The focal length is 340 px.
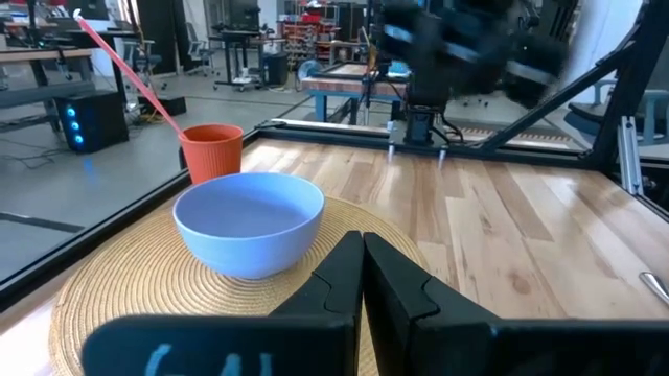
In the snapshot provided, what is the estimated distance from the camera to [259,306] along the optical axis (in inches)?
12.40

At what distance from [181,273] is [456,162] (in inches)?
21.61

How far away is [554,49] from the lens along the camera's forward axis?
300mm

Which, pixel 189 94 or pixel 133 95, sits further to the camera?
pixel 189 94

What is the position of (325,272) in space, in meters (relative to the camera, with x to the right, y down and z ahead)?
(-0.003, 0.018, 0.075)

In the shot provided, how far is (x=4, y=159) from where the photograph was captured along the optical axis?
2976 millimetres

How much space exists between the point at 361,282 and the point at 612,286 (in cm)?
41.7

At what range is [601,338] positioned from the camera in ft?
0.12

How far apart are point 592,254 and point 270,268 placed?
390 millimetres

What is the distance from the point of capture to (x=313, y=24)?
15.136 ft

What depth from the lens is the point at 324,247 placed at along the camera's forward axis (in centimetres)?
40.8

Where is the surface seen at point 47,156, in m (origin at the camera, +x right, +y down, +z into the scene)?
(-2.673, -0.325, 3.089)

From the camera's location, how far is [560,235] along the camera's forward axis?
45.1 cm

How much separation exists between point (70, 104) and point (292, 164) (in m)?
3.38

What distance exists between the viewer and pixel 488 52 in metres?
0.31

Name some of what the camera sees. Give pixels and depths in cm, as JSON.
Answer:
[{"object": "bowl", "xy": [249, 220], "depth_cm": 40.2}]

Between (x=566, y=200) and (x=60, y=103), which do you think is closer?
(x=566, y=200)

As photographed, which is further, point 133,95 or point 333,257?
point 133,95
